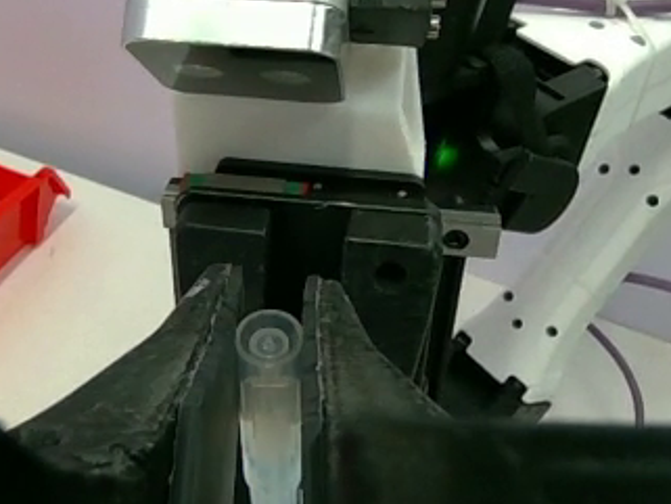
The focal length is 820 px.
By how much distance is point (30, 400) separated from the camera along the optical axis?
0.617 meters

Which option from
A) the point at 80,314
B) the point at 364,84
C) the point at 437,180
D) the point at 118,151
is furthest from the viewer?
the point at 118,151

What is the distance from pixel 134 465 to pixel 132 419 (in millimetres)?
18

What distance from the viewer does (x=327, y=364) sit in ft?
0.329

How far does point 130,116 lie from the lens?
84.7 cm

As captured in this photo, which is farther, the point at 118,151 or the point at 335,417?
the point at 118,151

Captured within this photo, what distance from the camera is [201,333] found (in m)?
0.111

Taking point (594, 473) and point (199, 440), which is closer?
point (594, 473)

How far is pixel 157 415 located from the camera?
84mm

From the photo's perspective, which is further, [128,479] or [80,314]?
[80,314]

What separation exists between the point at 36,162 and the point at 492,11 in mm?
702

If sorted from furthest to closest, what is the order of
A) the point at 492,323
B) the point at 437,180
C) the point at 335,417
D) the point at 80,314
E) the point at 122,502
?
the point at 80,314 > the point at 492,323 > the point at 437,180 > the point at 335,417 > the point at 122,502

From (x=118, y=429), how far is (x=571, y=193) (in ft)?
0.861

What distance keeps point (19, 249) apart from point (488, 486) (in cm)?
76.3

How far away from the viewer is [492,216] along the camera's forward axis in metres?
0.195

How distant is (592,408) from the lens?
761 millimetres

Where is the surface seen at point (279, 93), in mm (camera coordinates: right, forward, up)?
(-12, 174, 34)

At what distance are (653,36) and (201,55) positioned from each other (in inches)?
10.65

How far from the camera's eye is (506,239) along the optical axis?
2.755 ft

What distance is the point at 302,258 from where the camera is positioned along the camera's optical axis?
0.189 m

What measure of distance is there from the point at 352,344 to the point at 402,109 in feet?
0.282

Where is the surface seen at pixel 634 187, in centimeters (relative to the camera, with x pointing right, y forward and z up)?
(18.1, 50.2, 4.0)

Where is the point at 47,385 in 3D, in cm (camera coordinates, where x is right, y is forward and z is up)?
(-22.3, 63.1, -10.3)
